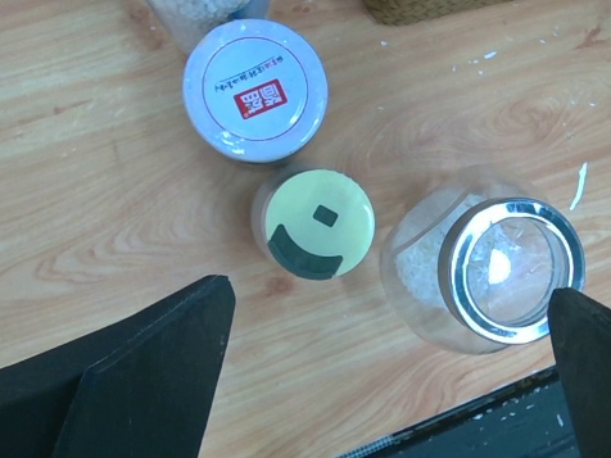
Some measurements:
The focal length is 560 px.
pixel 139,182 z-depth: 33.4cm
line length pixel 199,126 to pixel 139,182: 10.8cm
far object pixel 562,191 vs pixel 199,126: pixel 562,191
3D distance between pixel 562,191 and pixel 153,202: 25.9cm
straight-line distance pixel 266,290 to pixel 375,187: 9.1cm
